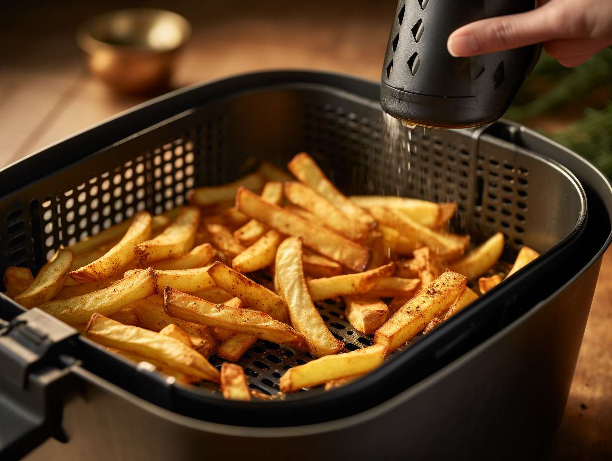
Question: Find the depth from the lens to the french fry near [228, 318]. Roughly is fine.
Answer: 52 centimetres

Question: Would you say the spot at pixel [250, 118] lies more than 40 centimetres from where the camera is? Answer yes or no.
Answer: yes

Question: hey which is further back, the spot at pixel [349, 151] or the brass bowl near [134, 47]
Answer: the brass bowl near [134, 47]

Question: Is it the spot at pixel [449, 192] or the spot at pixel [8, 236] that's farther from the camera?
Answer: the spot at pixel [449, 192]

